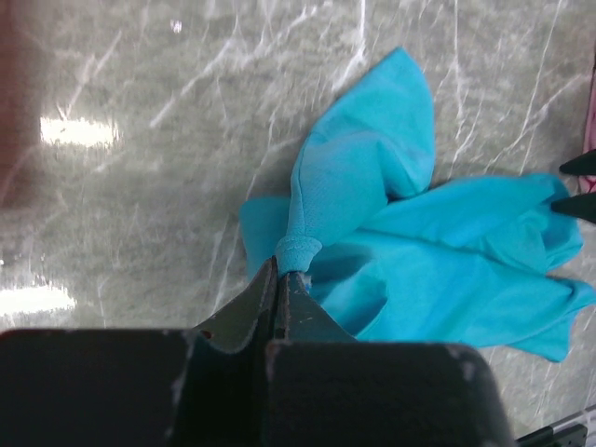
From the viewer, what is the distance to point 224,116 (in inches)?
10.08

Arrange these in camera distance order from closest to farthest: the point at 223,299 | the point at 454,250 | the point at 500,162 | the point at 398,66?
the point at 223,299 < the point at 398,66 < the point at 454,250 < the point at 500,162

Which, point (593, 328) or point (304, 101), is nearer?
point (304, 101)

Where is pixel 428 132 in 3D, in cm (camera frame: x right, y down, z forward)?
(11.6, -8.2, 31.9)

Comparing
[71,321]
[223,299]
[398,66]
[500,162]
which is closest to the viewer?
[71,321]

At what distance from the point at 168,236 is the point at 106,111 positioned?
8.7 cm

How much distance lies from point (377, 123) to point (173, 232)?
7.02 inches

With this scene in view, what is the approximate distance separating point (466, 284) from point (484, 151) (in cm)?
14.2

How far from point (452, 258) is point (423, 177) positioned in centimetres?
9.7

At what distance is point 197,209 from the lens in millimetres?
257

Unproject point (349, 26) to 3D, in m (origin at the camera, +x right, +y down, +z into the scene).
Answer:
(0.042, -0.160, 0.290)

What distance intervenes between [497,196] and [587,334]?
0.36m

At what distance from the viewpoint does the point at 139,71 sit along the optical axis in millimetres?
228

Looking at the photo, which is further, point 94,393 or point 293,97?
point 293,97

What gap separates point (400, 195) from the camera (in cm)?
29.8

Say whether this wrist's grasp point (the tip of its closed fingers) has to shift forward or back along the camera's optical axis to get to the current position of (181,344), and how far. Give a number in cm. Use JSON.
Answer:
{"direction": "back", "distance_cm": 11.5}

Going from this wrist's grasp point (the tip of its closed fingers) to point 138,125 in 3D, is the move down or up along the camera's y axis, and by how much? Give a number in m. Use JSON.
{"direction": "up", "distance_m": 0.082}

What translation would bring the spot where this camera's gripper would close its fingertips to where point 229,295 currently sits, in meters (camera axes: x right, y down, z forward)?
(-0.045, 0.035, 0.127)

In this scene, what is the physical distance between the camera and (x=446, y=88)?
345 mm

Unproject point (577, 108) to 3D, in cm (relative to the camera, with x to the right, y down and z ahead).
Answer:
(35.0, -14.6, 44.8)

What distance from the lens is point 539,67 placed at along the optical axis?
0.40 m

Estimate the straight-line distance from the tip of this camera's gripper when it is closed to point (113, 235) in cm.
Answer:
14.2

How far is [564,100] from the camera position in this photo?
17.07 inches

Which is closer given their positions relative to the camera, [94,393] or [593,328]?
[94,393]

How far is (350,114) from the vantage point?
287mm

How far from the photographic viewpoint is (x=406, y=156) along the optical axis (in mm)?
289

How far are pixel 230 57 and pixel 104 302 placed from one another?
18.6 cm
